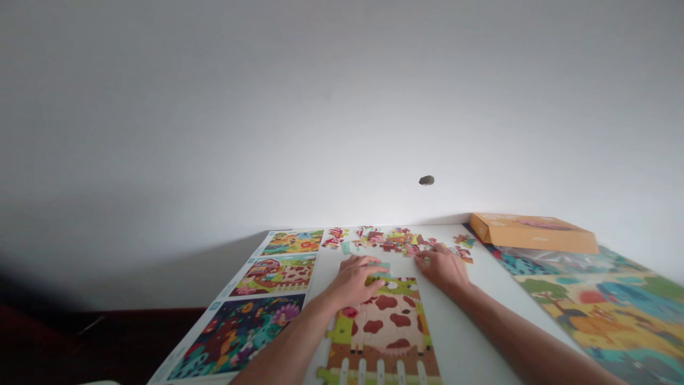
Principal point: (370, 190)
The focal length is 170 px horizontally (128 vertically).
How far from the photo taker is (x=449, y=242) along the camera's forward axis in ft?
1.551

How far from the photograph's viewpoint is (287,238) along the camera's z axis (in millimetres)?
511

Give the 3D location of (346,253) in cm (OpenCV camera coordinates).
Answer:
(-6.4, 22.3, 44.3)

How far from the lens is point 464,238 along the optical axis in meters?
0.488

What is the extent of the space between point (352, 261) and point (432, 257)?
0.176 metres

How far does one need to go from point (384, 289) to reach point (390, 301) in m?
0.029

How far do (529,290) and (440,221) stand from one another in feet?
0.898

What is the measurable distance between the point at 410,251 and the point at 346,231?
21.2cm

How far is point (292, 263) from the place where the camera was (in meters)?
0.413

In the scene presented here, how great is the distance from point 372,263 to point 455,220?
33.7 centimetres

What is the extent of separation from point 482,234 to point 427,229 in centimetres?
14.8

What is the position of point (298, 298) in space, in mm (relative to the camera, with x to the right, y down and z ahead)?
(-141, 281, 326)

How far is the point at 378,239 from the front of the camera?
489 millimetres

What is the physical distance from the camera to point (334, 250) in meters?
0.453

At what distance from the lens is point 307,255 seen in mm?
438

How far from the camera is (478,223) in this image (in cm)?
48.7

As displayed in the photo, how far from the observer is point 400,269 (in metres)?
0.387

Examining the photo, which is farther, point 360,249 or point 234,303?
point 360,249

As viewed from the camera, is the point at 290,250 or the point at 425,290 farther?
the point at 290,250

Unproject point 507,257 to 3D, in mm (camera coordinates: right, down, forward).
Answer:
(339, 220, 412)
